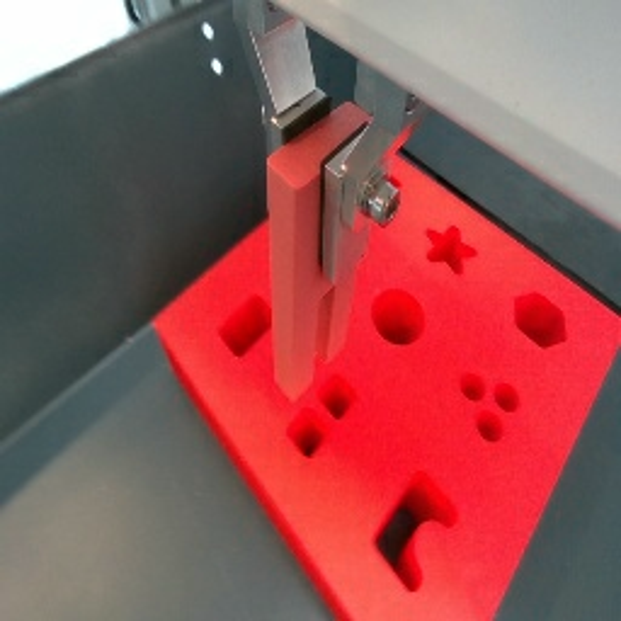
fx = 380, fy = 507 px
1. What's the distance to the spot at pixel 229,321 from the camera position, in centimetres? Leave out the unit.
25.9
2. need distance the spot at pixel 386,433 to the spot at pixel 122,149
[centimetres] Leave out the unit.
22.8
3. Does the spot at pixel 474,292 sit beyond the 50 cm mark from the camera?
no
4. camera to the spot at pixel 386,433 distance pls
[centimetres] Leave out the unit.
21.8
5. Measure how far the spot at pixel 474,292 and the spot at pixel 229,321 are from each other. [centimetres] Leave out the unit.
17.1
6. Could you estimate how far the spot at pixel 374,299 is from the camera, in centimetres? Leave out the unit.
26.3
